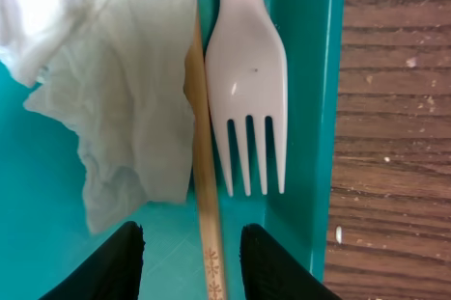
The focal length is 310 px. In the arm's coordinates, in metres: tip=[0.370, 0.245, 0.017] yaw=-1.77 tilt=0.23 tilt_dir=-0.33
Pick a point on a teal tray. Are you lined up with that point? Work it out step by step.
Teal tray: pixel (1, 223)
Going straight down, the gripper lands at: (188, 212)
Error right in the picture ≈ -0.067 m
Error up in the picture ≈ -0.005 m
Picture right, in the arm's axes = (cos(yaw), sin(yaw)) = (cos(-1.77), sin(-1.77)) = (-0.198, -0.980)
Picture up, in the arm's axes = (-sin(yaw), cos(yaw)) = (0.980, -0.198)
Move = error right * picture right + error up * picture up = -0.067 * (-0.198, -0.980) + (-0.005) * (0.980, -0.198) = (0.008, 0.067) m
New position = tip + move = (0.370, 0.245) + (0.008, 0.067) = (0.378, 0.312) m
Distance to move = sqrt(0.008^2 + 0.067^2) = 0.067 m
Lined up (within 0.02 m)? 0.067 >= 0.02, so no
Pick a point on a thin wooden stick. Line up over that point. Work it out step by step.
Thin wooden stick: pixel (205, 184)
Going straight down, the gripper lands at: (188, 212)
Error right in the picture ≈ 0.005 m
Error up in the picture ≈ 0.013 m
Picture right, in the arm's axes = (cos(yaw), sin(yaw)) = (cos(-1.77), sin(-1.77)) = (-0.198, -0.980)
Picture up, in the arm's axes = (-sin(yaw), cos(yaw)) = (0.980, -0.198)
Move = error right * picture right + error up * picture up = 0.005 * (-0.198, -0.980) + 0.013 * (0.980, -0.198) = (0.012, -0.007) m
New position = tip + move = (0.370, 0.245) + (0.012, -0.007) = (0.382, 0.238) m
Distance to move = sqrt(0.012^2 + (-0.007)^2) = 0.014 m
Already lined up (within 0.02 m)? 0.014 < 0.02, so yes
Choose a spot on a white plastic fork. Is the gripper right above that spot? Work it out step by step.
White plastic fork: pixel (246, 97)
Going straight down, the gripper lands at: (188, 212)
Error right in the picture ≈ 0.017 m
Error up in the picture ≈ 0.042 m
Picture right, in the arm's axes = (cos(yaw), sin(yaw)) = (cos(-1.77), sin(-1.77)) = (-0.198, -0.980)
Picture up, in the arm's axes = (-sin(yaw), cos(yaw)) = (0.980, -0.198)
Move = error right * picture right + error up * picture up = 0.017 * (-0.198, -0.980) + 0.042 * (0.980, -0.198) = (0.038, -0.025) m
New position = tip + move = (0.370, 0.245) + (0.038, -0.025) = (0.408, 0.220) m
Distance to move = sqrt(0.038^2 + (-0.025)^2) = 0.045 m
Lined up (within 0.02 m)? 0.045 >= 0.02, so no
